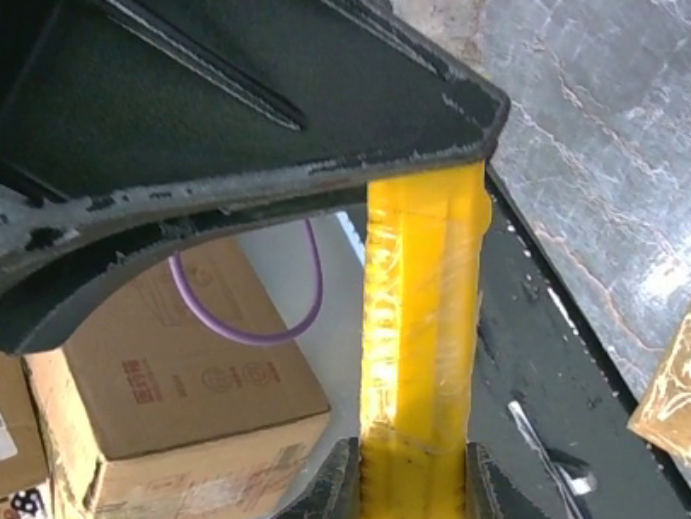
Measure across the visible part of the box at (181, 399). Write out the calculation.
Physical size ≈ 20.1 cm
Edge pixels: (48, 443), (304, 359)
Size in the image = √((304 − 48)² + (443 − 359)²) = 269 px
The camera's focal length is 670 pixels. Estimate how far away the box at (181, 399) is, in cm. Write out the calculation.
Depth = focal length × physical size / size in the image = 670 × 20.1 / 269 = 50.1 cm
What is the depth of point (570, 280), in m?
0.372
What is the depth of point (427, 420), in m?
0.137
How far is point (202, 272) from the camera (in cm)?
57.2
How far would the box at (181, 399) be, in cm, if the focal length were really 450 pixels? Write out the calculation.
Depth = focal length × physical size / size in the image = 450 × 20.1 / 269 = 33.6 cm
